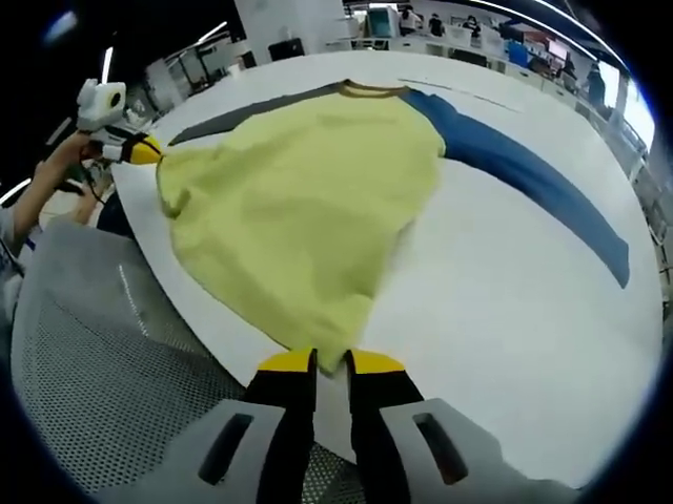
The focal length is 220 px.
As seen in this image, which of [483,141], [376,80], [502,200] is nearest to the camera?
[502,200]

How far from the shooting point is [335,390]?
11.0 cm

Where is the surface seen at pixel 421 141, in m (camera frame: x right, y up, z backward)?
(0.099, 0.124, -0.212)

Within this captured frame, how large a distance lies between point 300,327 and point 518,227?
19.4 centimetres

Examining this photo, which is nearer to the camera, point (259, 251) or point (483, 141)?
point (259, 251)

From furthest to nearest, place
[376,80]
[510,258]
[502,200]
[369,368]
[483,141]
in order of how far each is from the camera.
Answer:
[376,80] > [483,141] > [502,200] > [510,258] > [369,368]

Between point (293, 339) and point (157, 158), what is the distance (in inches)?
11.66

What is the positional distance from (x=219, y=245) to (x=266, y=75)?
91.5 centimetres

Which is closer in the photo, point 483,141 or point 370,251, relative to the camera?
point 370,251

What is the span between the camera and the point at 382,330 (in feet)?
0.411

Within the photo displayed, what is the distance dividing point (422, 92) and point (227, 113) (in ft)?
1.454

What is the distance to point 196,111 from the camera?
61.2 centimetres

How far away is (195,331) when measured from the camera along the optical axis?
14.4 centimetres

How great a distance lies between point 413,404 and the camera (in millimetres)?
57

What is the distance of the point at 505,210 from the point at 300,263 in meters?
0.184

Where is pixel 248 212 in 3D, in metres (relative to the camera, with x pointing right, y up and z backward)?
(-0.079, 0.037, -0.197)

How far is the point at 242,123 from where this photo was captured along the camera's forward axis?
1.060 feet

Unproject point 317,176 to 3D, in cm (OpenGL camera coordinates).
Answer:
(-1.5, 7.3, -20.6)

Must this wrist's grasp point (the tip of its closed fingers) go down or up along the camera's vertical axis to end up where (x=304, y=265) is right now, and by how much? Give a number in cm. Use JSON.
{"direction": "up", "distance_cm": 4.6}

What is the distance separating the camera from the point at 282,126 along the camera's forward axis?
29.1 cm

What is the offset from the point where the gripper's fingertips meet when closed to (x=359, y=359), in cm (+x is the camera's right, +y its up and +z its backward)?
(0.1, 0.6, 3.4)

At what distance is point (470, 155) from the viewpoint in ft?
0.630

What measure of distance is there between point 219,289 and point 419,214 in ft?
0.554

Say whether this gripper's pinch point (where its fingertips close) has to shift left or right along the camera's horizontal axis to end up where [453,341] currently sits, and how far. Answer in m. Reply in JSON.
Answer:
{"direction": "right", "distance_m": 0.062}

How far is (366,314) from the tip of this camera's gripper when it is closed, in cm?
2.0

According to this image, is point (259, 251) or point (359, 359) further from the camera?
point (259, 251)

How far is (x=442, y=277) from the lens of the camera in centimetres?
13.5
